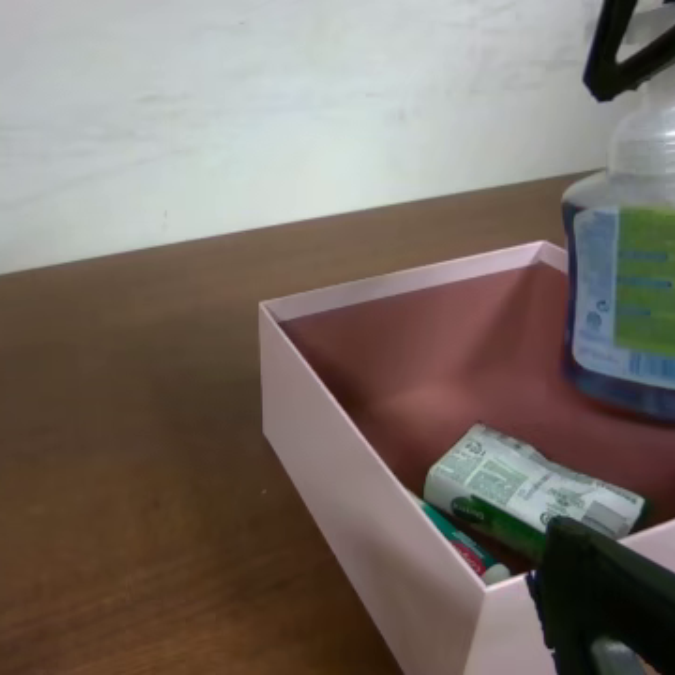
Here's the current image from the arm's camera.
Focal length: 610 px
from the fingertips, is the box @ (409, 353) under 100 millimeters away no
